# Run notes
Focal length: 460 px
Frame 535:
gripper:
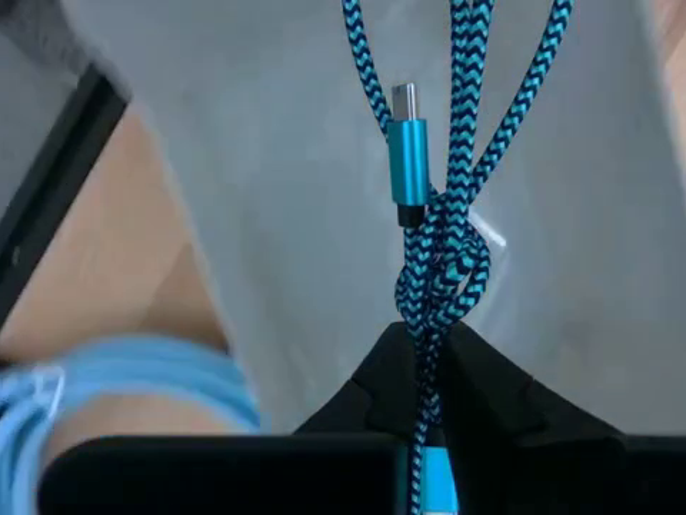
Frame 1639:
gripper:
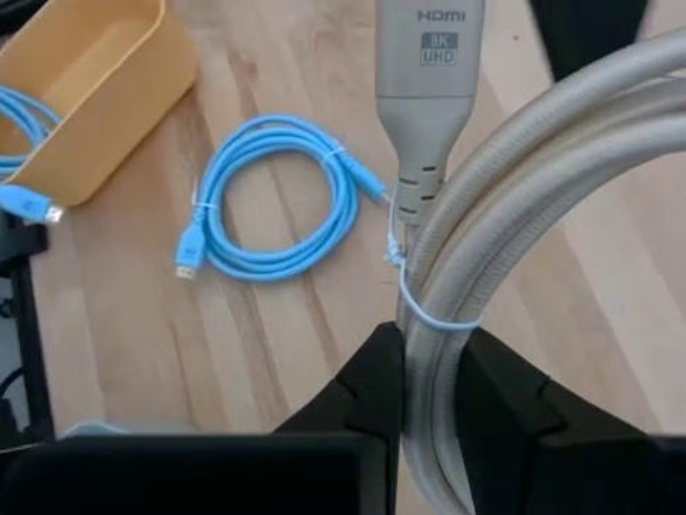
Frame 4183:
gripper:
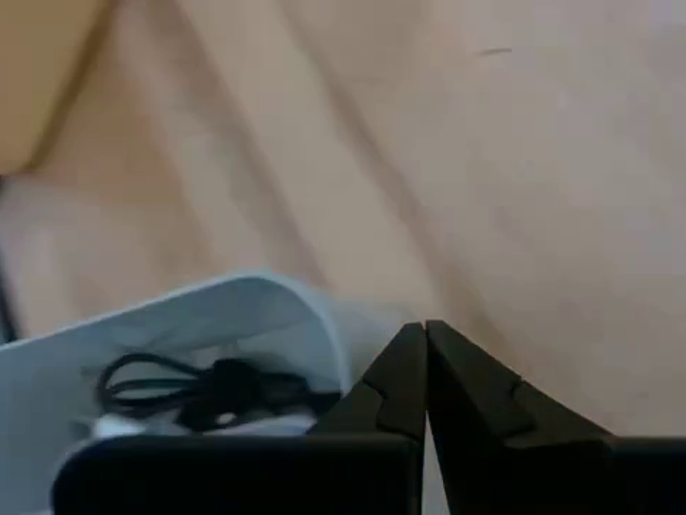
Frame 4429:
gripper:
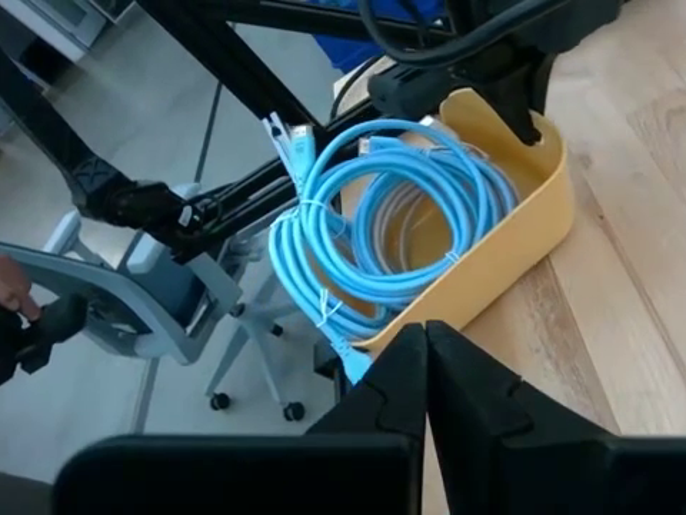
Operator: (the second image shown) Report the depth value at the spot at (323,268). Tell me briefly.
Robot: 35.8 cm.
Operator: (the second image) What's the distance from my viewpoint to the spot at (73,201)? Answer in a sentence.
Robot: The camera is 39.4 cm from the spot at (73,201).
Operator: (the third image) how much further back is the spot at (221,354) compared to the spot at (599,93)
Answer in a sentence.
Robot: The spot at (221,354) sits 4.1 cm further back.
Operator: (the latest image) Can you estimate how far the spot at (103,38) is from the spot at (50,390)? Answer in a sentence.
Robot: That's roughly 502.3 cm.
